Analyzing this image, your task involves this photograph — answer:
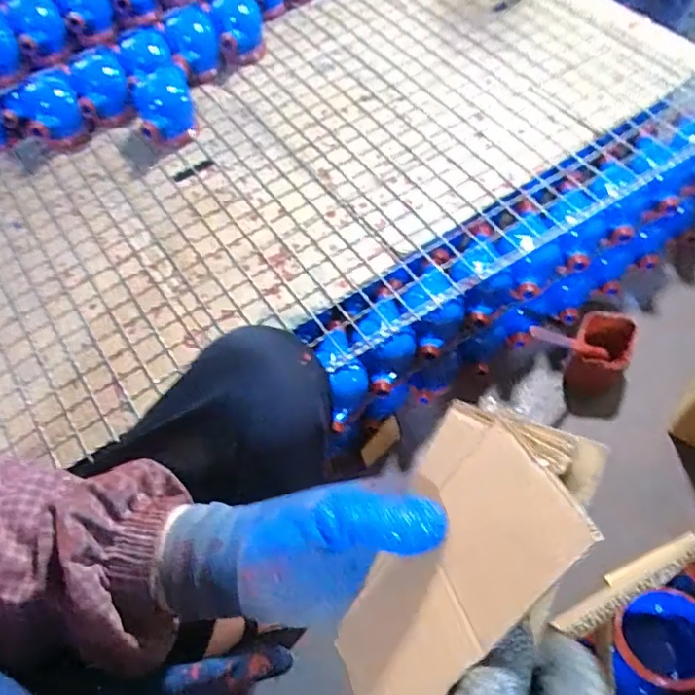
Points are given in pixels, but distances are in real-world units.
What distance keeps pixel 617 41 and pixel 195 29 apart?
2.240 ft

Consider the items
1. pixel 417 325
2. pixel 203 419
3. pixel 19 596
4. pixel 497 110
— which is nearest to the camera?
pixel 19 596

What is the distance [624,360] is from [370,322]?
0.377 meters

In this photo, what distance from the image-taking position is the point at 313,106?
96.3 cm

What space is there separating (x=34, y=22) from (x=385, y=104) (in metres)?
0.582

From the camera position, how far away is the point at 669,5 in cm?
119.2

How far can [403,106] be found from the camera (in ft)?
3.105

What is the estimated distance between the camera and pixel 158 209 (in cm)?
86.5

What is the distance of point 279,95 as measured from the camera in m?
0.975

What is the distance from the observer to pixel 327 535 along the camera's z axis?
0.259 meters

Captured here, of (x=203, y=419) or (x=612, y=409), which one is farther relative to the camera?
(x=612, y=409)

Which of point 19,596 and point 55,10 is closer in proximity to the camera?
point 19,596

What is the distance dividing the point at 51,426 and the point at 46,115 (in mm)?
518

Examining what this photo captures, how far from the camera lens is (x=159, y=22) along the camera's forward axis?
99.5 cm

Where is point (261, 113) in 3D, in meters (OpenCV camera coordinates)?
(-0.139, -0.371, 0.962)

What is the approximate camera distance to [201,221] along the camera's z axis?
834 millimetres

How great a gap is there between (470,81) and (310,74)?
0.268 meters

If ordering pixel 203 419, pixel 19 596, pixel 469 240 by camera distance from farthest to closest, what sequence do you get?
pixel 469 240, pixel 203 419, pixel 19 596

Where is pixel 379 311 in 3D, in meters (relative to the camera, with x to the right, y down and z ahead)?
(0.042, -0.042, 0.736)

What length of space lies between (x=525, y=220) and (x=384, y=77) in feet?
1.240

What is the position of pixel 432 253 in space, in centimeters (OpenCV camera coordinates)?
(12.0, -12.6, 80.3)

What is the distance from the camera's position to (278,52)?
1032mm

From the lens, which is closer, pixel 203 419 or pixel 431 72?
pixel 203 419
